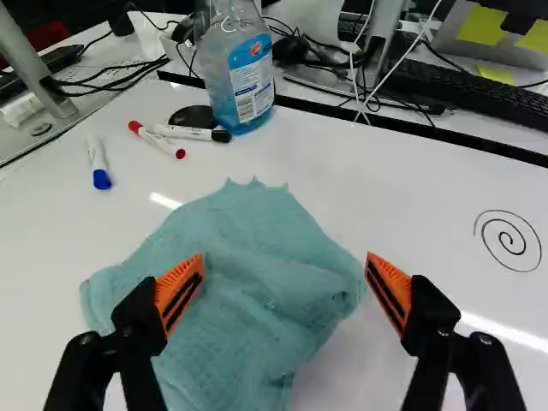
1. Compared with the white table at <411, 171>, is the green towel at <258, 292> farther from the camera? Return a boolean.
false
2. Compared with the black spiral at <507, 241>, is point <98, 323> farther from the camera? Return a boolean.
false
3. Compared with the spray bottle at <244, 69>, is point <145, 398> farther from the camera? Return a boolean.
false
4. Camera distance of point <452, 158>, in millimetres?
309 mm
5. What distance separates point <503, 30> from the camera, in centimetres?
31.9 cm
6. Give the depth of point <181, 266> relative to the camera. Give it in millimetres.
152 mm
